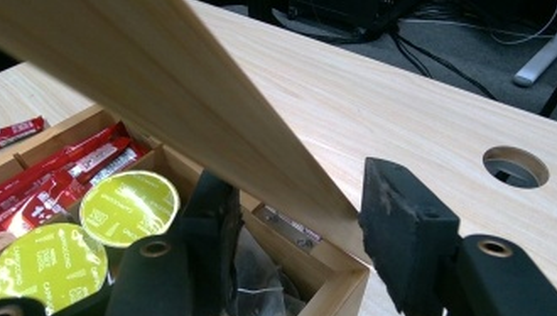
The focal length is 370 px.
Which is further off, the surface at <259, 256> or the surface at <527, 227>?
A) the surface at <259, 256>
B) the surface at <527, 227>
B)
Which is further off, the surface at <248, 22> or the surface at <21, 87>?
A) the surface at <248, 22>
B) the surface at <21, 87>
A)
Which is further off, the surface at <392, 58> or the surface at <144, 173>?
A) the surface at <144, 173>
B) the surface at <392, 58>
B)
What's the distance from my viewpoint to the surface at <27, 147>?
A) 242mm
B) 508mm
A)
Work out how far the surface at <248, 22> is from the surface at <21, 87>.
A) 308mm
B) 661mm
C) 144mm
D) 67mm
A)
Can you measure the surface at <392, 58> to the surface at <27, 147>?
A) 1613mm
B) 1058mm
A)
